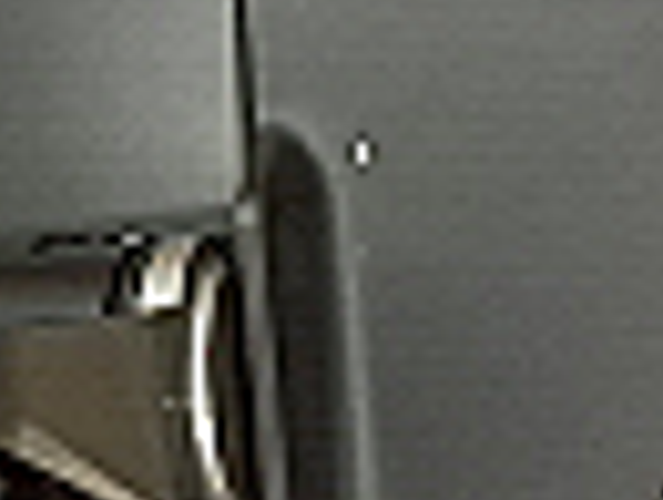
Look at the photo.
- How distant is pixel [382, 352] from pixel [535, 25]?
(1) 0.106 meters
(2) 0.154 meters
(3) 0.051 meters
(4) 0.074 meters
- 2
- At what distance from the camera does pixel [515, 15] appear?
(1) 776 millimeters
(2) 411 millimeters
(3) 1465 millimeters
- 2
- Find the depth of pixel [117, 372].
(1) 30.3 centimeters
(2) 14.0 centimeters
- 1
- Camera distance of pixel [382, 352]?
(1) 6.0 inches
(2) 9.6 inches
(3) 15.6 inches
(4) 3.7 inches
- 3
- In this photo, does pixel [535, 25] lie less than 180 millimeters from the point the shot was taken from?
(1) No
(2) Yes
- 1
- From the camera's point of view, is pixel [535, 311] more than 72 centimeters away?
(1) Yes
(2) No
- 2
